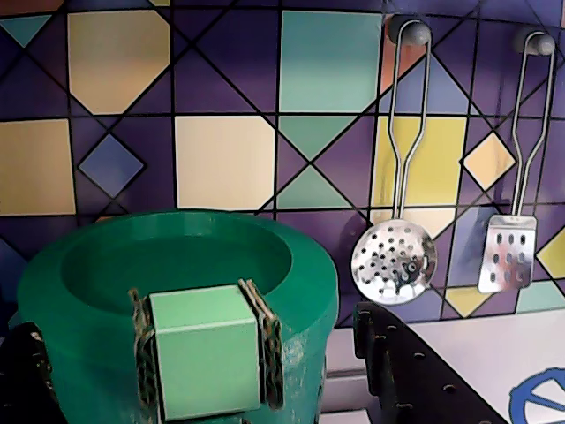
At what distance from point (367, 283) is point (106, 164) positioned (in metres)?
0.138

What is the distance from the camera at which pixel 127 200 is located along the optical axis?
0.886ft

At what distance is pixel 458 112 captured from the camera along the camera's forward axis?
28.5 cm

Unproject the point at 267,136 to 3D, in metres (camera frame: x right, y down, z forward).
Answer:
(-0.017, -0.034, 0.269)

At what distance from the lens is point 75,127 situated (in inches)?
10.02

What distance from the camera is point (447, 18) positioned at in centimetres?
26.6

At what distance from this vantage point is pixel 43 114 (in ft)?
0.822

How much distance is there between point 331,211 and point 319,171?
2.2 centimetres

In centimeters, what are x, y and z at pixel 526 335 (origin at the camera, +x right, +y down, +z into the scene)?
(13.5, 7.6, 34.2)

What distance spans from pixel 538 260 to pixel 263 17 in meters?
0.218

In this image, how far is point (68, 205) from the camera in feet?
0.876

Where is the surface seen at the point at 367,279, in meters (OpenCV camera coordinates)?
(0.032, 0.035, 0.290)

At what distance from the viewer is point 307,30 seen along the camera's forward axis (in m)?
0.255

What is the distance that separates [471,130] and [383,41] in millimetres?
67

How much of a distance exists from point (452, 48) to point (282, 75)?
0.083 meters

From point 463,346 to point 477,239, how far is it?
62mm

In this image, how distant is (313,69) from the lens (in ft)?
0.857

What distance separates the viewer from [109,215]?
27.1 cm
